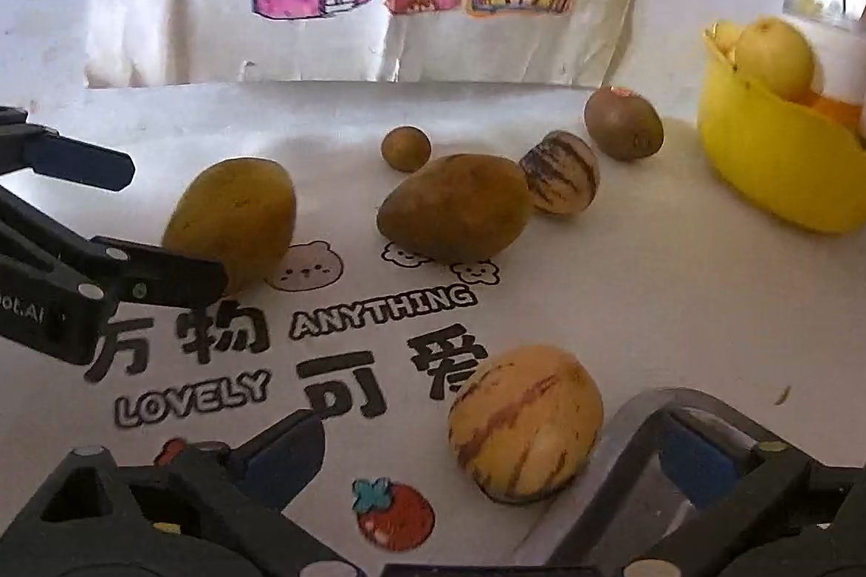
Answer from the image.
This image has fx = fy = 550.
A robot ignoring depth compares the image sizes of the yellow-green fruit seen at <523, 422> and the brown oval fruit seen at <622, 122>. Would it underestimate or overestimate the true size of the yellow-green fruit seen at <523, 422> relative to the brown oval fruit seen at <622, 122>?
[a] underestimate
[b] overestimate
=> [b] overestimate
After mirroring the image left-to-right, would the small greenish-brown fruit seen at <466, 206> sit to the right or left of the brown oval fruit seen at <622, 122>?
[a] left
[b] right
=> [b] right
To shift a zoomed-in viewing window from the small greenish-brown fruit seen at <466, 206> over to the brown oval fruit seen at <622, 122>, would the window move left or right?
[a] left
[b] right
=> [b] right
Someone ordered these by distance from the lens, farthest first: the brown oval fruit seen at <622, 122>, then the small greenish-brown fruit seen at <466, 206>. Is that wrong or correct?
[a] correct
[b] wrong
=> [a] correct
